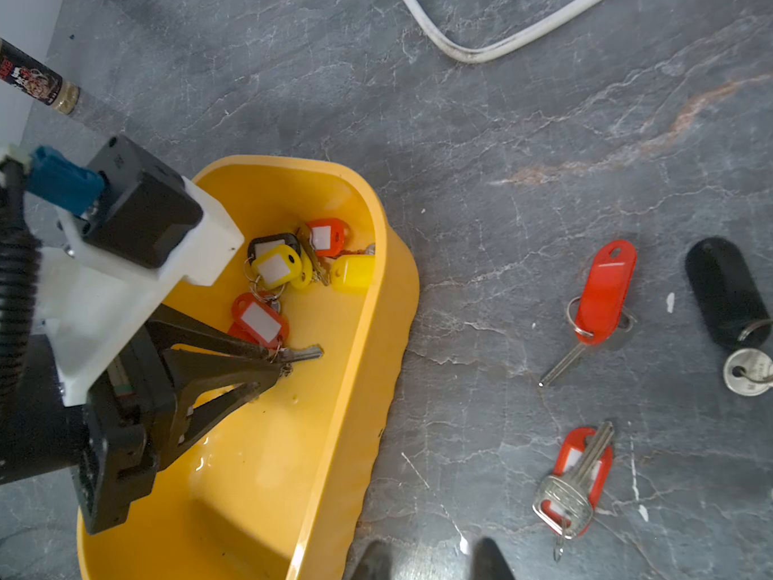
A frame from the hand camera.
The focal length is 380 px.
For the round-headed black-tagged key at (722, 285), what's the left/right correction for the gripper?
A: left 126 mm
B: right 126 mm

B

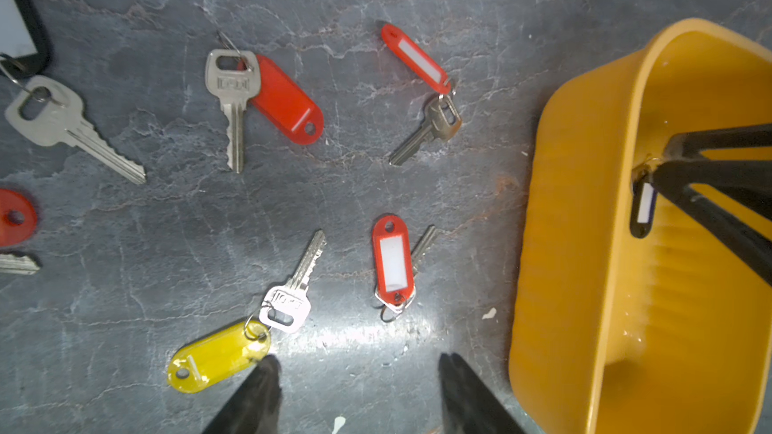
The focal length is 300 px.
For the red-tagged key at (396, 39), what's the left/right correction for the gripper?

Right 20 mm.

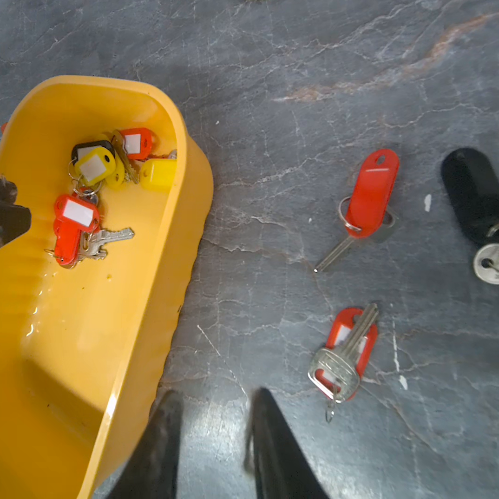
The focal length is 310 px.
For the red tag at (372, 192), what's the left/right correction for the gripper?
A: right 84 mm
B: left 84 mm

A

